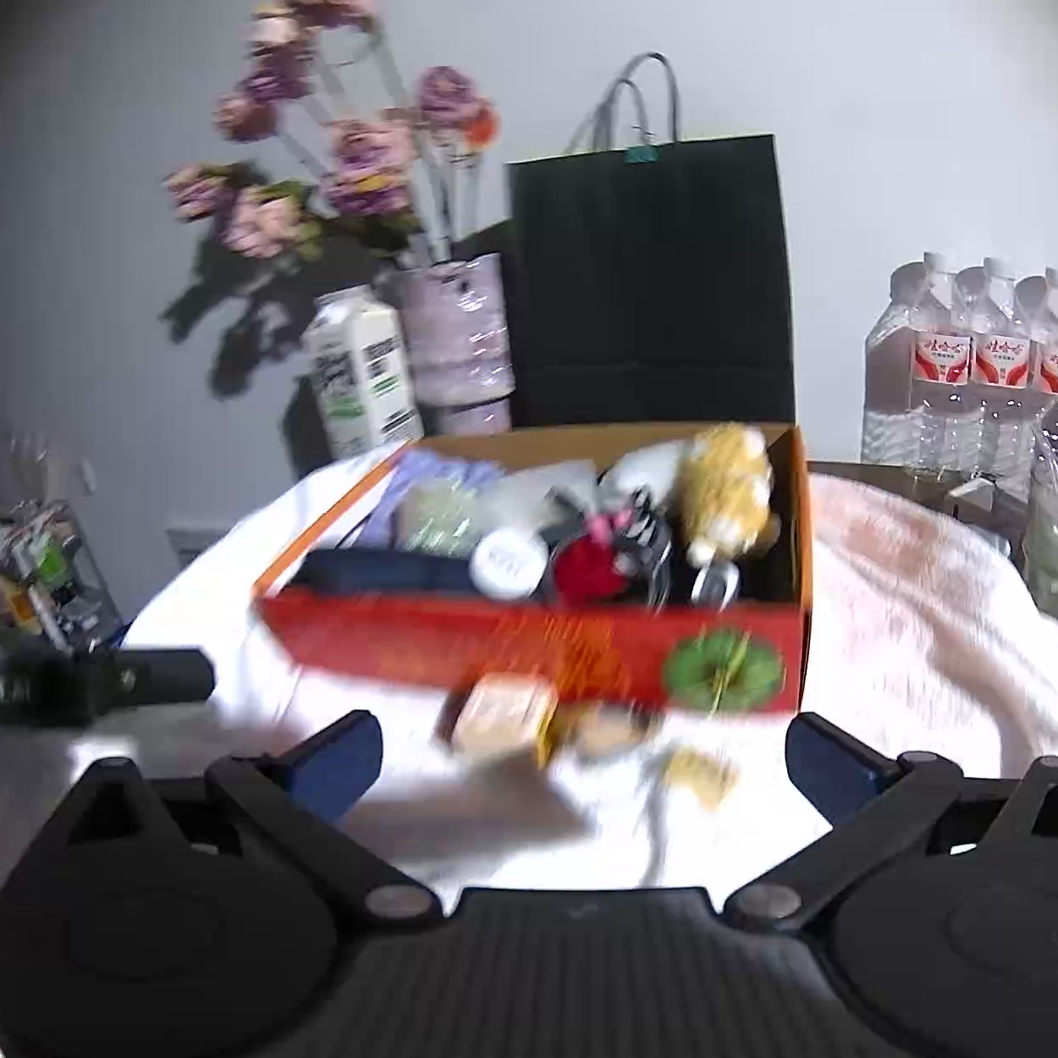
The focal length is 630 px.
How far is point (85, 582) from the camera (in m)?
1.41
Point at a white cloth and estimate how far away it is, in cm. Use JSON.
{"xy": [947, 618], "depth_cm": 29.7}
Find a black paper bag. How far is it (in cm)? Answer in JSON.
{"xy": [652, 287], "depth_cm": 49.1}
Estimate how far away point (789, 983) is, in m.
0.04
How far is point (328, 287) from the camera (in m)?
0.71
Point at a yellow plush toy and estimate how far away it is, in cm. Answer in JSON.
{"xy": [731, 482], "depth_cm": 34.9}
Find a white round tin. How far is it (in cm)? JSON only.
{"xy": [509, 564], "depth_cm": 33.9}
